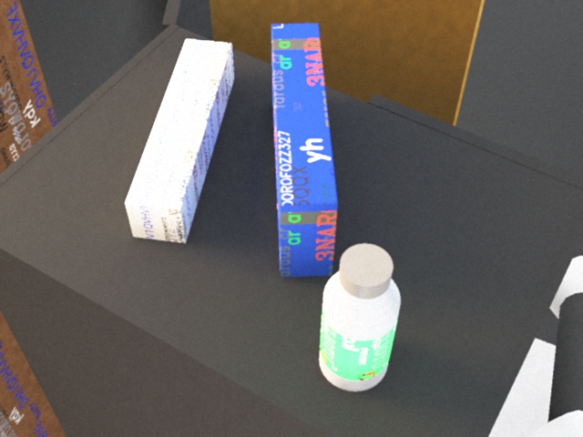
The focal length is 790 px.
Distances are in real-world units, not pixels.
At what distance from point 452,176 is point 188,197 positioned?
21.5 cm

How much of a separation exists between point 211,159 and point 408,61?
4.782 feet

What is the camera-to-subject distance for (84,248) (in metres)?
0.589

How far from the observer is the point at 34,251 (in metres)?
0.587

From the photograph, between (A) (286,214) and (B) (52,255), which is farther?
(B) (52,255)

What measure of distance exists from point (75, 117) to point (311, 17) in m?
1.458

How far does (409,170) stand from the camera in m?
0.640

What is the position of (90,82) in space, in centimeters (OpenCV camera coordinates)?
(-72.7, -49.3, 284.3)

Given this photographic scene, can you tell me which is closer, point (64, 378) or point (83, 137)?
point (83, 137)

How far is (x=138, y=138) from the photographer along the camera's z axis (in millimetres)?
662

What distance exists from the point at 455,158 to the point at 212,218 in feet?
0.679

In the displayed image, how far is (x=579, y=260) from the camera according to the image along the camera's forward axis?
1.038m

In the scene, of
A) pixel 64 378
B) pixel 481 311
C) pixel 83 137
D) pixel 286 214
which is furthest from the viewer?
pixel 64 378

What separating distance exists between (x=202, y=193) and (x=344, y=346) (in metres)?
0.205

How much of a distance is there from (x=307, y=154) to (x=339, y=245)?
8.8 centimetres

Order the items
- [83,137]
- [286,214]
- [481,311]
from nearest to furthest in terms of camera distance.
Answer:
[286,214]
[481,311]
[83,137]

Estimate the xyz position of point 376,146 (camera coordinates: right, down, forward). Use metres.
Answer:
(0.071, -0.061, 0.658)

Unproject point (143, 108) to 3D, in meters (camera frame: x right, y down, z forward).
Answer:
(-0.129, -0.096, 0.685)

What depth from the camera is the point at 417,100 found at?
2.094 m

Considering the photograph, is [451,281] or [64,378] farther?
[64,378]

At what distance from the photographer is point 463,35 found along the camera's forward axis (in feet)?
6.181

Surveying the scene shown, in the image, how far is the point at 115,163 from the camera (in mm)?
644

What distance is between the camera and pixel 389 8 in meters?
1.921
